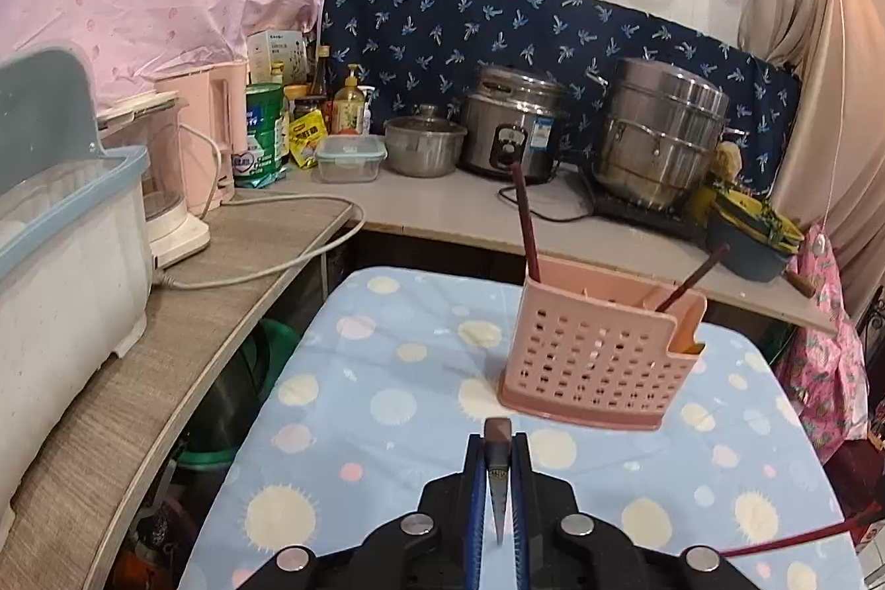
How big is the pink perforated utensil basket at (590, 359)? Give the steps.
Real span ≈ 16.0 cm
Edges: (588, 425), (621, 273)
Span in the image = √((621 − 588)² + (425 − 273)²) = 156 px
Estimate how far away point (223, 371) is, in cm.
50.4
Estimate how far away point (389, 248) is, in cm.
68.9
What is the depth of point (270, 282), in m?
0.405
